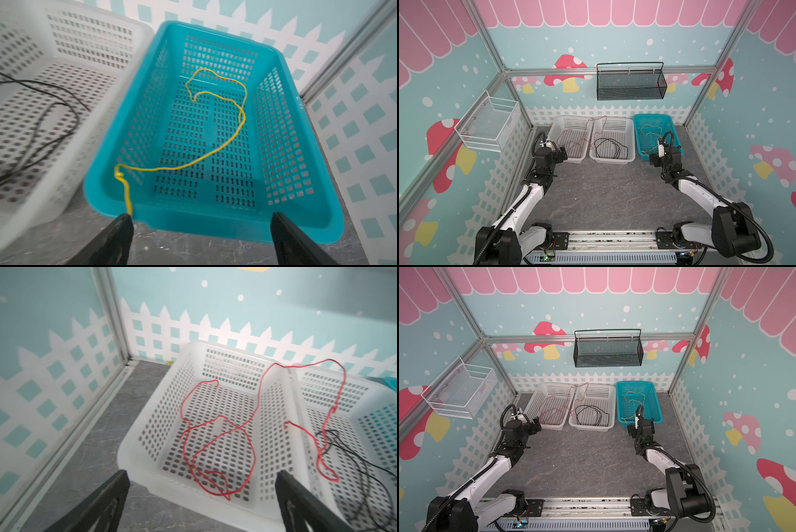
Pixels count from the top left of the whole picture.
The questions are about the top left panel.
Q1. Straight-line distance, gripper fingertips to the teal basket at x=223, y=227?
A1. The separation between the fingertips and the teal basket at x=223, y=227 measures 0.057 meters.

